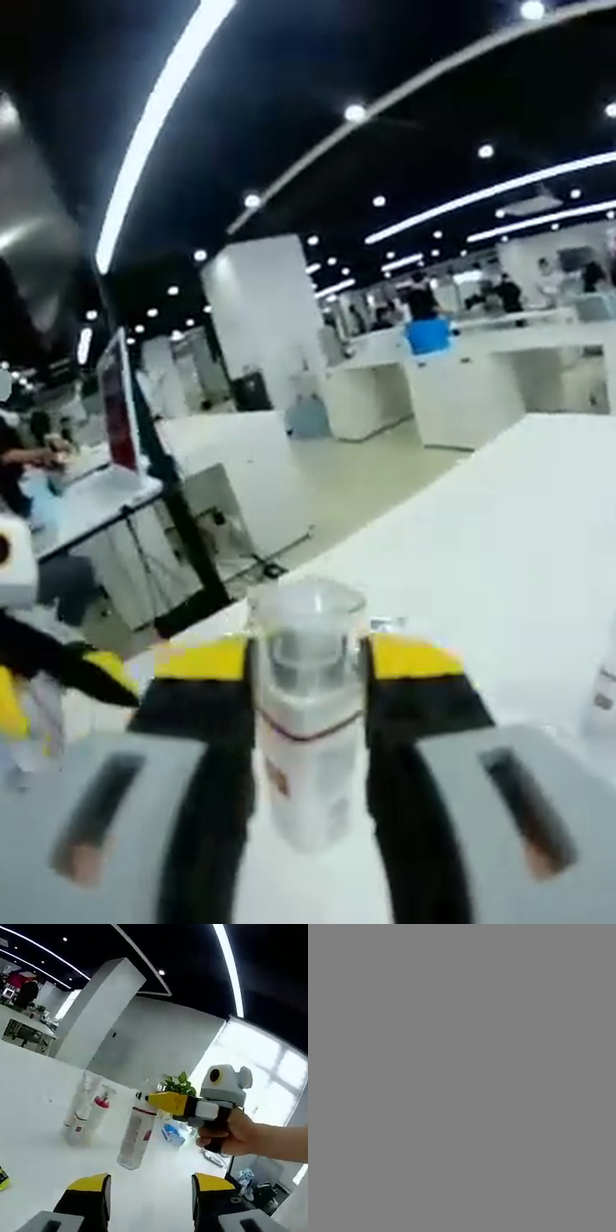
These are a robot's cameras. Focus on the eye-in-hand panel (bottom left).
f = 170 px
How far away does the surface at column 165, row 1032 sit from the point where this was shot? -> 314.1 centimeters
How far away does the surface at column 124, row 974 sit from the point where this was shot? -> 253.8 centimeters
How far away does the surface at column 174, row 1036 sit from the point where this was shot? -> 302.6 centimeters
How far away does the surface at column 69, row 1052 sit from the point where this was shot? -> 253.5 centimeters
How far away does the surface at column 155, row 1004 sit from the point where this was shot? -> 349.6 centimeters
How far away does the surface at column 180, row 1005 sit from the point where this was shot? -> 320.3 centimeters
